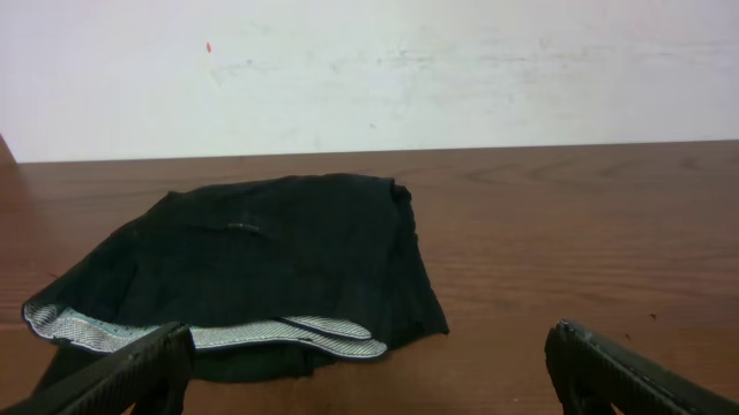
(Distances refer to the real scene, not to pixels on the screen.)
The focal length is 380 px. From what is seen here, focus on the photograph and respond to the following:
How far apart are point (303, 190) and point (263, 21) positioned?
27.1 cm

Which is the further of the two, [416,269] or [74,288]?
[416,269]

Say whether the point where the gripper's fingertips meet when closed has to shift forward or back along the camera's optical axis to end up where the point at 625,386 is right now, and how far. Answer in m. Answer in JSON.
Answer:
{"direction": "back", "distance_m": 0.027}

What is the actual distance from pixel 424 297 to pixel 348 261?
0.073m

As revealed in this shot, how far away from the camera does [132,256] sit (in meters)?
0.301

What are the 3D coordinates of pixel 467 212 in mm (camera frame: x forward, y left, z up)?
(450, -113, -5)

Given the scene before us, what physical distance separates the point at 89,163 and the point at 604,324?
2.380 ft

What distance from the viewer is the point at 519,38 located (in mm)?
530

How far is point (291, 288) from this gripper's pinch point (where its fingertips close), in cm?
18.3

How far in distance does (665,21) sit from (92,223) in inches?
31.80

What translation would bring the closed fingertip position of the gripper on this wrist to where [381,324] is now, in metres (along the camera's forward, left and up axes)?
(0.165, -0.007, -0.047)

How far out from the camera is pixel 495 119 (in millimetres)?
591

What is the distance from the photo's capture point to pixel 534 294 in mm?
334

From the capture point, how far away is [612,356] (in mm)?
72

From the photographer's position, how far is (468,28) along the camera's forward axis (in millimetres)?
522

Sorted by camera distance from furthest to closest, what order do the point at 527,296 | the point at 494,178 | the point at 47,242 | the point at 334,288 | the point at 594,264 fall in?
the point at 494,178 > the point at 47,242 > the point at 594,264 > the point at 527,296 > the point at 334,288

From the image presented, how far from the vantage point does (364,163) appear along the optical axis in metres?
0.572

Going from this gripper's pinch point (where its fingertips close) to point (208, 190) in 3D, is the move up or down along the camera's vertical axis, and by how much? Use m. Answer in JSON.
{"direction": "up", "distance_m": 0.052}

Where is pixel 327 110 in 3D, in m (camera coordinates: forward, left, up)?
(0.574, 0.070, 0.151)

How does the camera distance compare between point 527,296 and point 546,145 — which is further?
point 546,145

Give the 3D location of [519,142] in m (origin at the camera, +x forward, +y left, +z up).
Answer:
(0.613, -0.239, 0.109)

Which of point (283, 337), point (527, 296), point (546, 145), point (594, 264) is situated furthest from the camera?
point (546, 145)

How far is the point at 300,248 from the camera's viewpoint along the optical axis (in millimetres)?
309

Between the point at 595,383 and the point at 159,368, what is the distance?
0.092m

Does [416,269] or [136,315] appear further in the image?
[416,269]

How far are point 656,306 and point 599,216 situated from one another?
14.5cm

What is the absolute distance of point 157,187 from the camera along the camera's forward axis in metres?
0.519
